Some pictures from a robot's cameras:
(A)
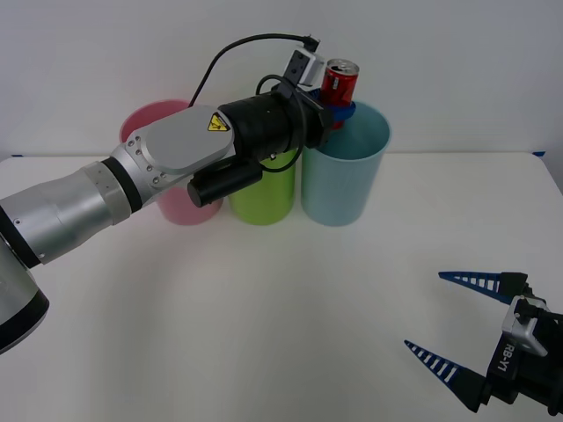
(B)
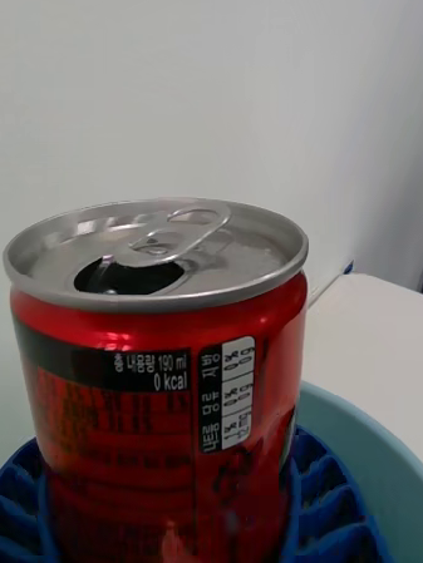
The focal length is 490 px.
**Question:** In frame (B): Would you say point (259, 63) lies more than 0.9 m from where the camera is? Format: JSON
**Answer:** {"estimate": false}

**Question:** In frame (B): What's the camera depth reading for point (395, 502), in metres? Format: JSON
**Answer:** {"estimate_m": 0.196}

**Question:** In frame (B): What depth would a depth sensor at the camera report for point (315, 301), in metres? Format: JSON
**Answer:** {"estimate_m": 0.647}

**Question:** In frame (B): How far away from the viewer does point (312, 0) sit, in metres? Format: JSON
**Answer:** {"estimate_m": 0.402}

